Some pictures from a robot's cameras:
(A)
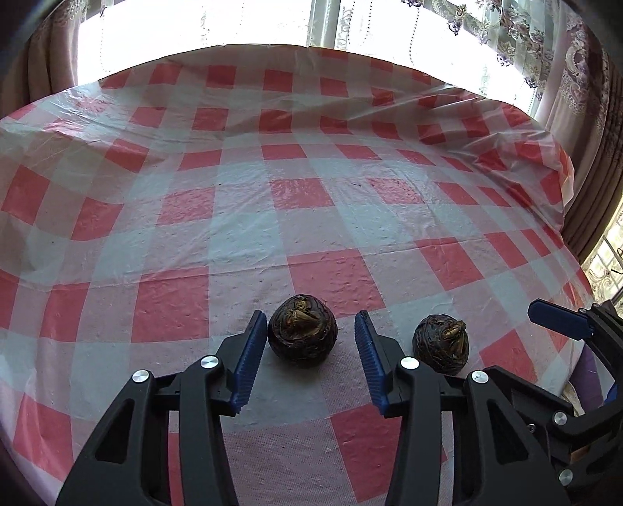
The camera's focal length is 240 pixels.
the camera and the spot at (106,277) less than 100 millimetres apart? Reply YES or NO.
NO

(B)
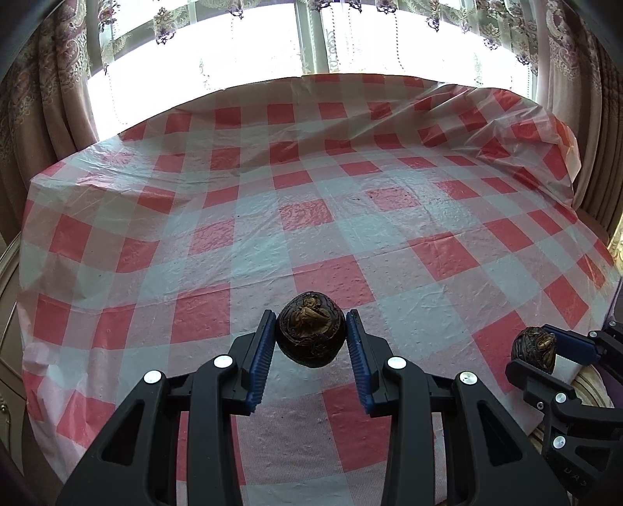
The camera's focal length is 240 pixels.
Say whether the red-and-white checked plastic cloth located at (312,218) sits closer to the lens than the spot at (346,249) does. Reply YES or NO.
NO

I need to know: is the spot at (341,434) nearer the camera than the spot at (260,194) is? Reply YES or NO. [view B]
YES

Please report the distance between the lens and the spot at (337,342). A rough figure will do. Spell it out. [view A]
one hundred thirty-four millimetres

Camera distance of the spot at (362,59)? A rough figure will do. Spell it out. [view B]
four hundred sixty-eight millimetres

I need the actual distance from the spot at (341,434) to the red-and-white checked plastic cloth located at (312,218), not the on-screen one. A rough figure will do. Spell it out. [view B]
two hundred fifteen millimetres

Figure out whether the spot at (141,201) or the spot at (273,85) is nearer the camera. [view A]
the spot at (141,201)

